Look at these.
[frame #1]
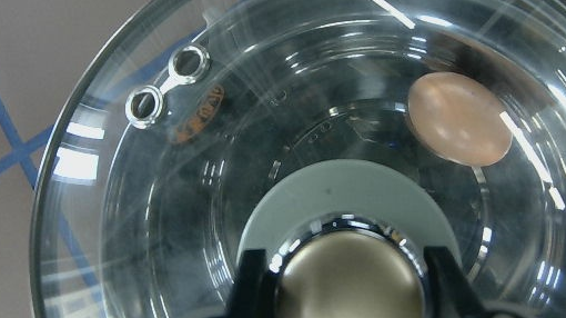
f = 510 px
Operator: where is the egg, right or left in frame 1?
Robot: right
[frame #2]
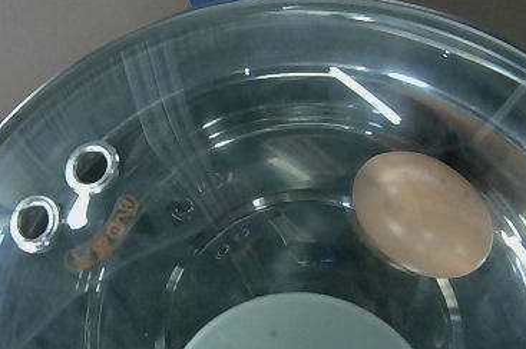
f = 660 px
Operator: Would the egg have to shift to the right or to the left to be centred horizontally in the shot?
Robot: left
